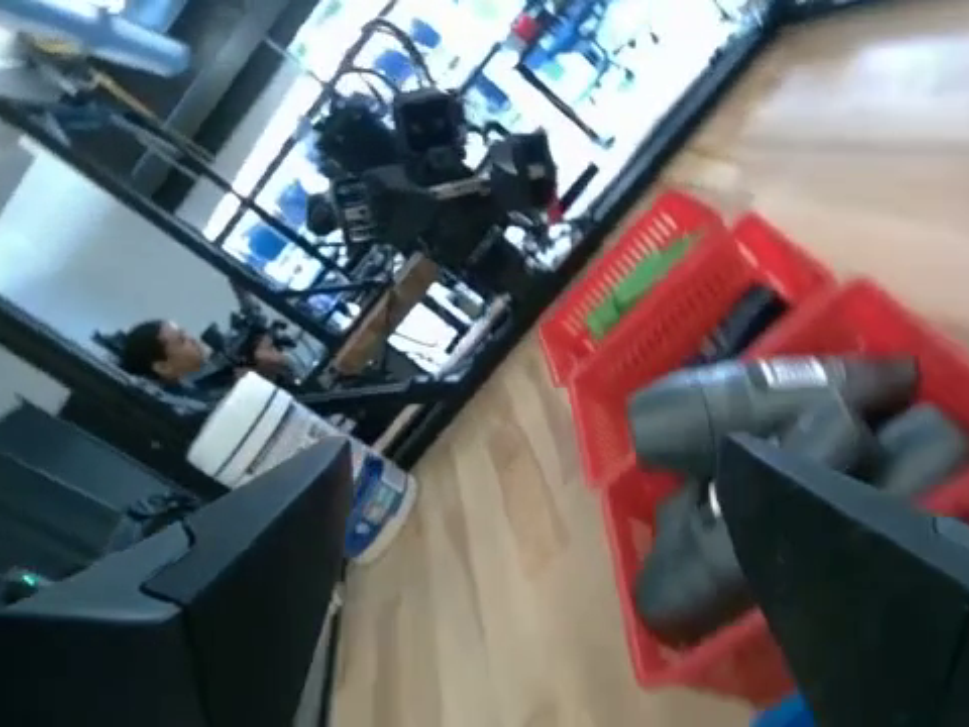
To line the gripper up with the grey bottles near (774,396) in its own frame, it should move 0.09 m right and 0.04 m down.
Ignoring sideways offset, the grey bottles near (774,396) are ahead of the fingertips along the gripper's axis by 0.13 m.
